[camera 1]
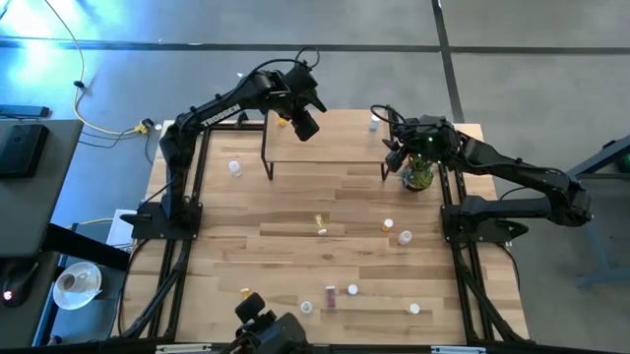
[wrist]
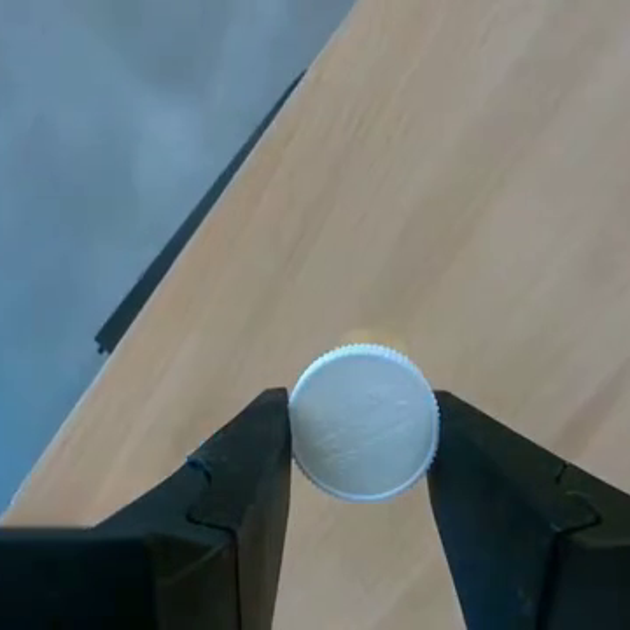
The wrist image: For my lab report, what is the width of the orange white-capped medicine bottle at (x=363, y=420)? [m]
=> 0.026 m.
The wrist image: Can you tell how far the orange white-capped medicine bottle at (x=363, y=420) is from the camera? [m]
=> 0.097 m.
